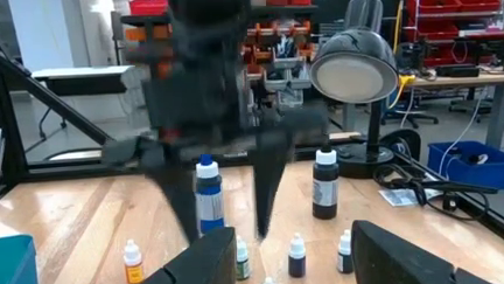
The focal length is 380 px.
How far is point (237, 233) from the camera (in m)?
0.515
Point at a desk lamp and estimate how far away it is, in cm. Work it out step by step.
Location: (354, 68)
Endpoints: (326, 94), (396, 78)
Size in pixels = √((396 − 326)² + (94 − 78)²) = 72 px
Physical size ≈ 10.6 cm
Distance from the camera = focal length × physical size ÷ size in pixels = 380 × 10.6 ÷ 72 = 55.9 cm
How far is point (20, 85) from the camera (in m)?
0.745
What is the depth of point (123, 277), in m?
0.429
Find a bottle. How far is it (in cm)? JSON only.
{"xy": [324, 167], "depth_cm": 51.6}
